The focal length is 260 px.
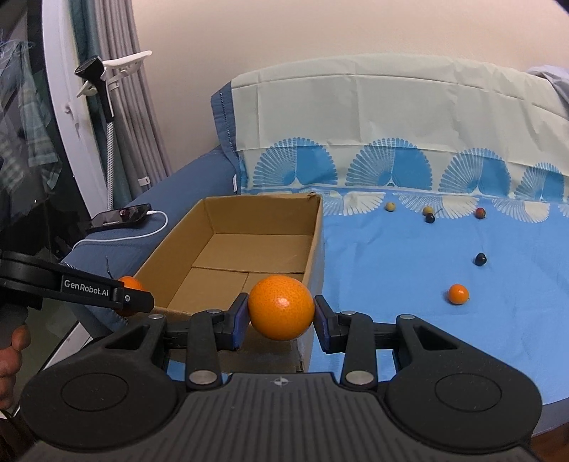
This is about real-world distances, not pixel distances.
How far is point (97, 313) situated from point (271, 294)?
0.389 meters

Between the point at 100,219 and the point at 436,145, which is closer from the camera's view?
the point at 100,219

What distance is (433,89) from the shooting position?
59.8cm

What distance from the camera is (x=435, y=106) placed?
2.025 feet

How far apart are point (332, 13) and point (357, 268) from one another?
0.843m

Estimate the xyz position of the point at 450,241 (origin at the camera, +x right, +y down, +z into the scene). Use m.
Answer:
(0.396, 0.006, 0.539)

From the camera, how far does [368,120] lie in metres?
0.697

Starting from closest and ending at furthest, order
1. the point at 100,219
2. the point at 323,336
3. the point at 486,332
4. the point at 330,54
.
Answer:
the point at 323,336 < the point at 486,332 < the point at 100,219 < the point at 330,54

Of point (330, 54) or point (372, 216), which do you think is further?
point (330, 54)

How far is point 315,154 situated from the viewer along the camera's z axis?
78.0 cm

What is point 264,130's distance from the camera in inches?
31.21

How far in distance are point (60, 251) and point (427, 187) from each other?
2629 mm

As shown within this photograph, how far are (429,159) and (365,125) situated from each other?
22.0 cm

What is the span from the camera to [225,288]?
0.499 metres

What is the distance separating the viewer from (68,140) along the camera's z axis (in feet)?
2.797

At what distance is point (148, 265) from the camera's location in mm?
426

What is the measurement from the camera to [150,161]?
3.476 feet

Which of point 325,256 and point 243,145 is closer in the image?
point 325,256

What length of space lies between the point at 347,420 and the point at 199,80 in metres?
1.168

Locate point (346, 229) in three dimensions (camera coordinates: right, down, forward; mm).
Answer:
(161, -22, 649)

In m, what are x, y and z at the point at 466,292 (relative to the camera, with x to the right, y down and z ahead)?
(0.328, 0.096, 0.383)

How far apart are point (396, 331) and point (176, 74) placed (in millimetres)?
1218

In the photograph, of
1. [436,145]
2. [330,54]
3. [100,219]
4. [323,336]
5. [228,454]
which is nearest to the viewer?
[228,454]
